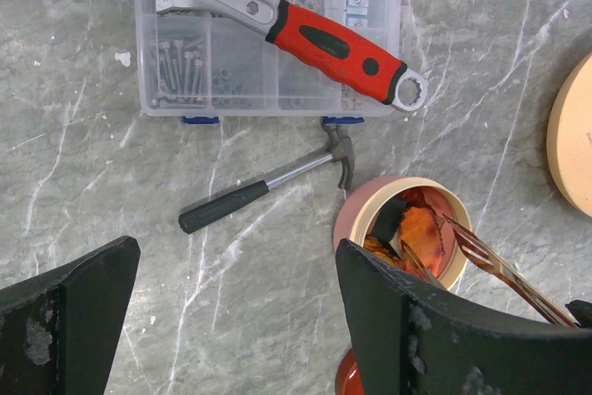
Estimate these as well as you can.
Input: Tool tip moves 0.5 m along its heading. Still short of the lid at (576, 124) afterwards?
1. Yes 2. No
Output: 2.
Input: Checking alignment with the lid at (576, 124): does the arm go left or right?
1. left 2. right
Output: 2.
